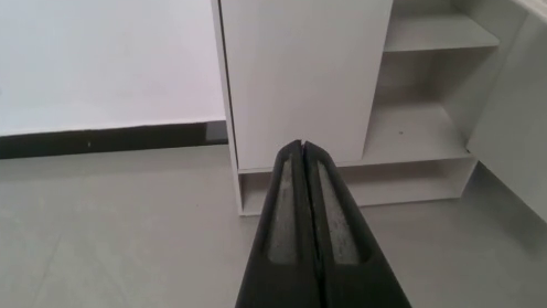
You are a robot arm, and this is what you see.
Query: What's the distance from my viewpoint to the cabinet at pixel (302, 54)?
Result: 18.9 inches
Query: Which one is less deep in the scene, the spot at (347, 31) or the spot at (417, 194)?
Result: the spot at (347, 31)
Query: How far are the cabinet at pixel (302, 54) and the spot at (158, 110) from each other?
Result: 15.6 inches
